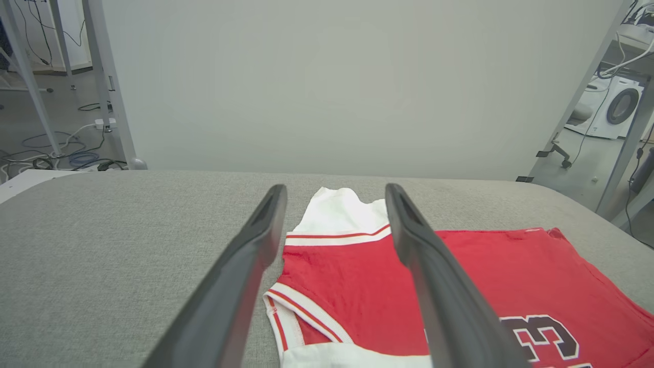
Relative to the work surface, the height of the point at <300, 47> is 203 mm.
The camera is 225 mm above the work surface.
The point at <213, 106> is 49 mm above the work surface.
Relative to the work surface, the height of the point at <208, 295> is 167 mm.
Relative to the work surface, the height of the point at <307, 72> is 151 mm.
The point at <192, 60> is 150 mm above the work surface.
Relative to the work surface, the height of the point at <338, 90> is 119 mm.
